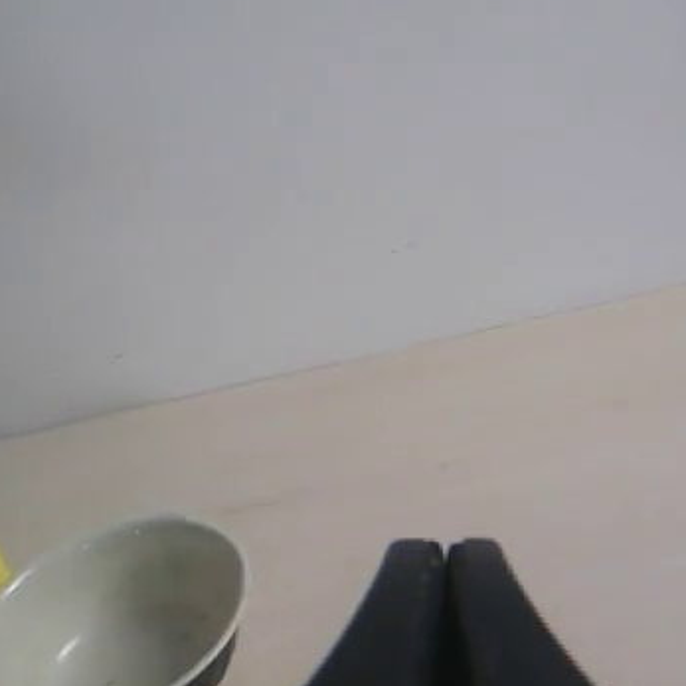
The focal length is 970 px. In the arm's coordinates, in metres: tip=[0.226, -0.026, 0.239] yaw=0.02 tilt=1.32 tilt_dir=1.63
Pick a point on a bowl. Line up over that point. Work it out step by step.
Bowl: pixel (105, 635)
Where the gripper would land: below the picture
Offset right in the picture ~ -0.201 m
Offset up in the picture ~ 0.233 m
Picture right, in the arm's axes = (cos(yaw), sin(yaw)) = (cos(0.02), sin(0.02)) = (1.000, 0.020)
Picture up, in the arm's axes = (-sin(yaw), cos(yaw)) = (-0.020, 1.000)
Move = offset right * picture right + offset up * picture up = -0.201 * (1.000, 0.020) + 0.233 * (-0.020, 1.000) = (-0.206, 0.229) m
Target = tip + move = (0.226, -0.026) + (-0.206, 0.229) = (0.020, 0.203) m
Length of the move = sqrt((-0.206)**2 + 0.229**2) = 0.308 m
Lined up before the move (within 0.02 m)? 0.308 >= 0.02, so no
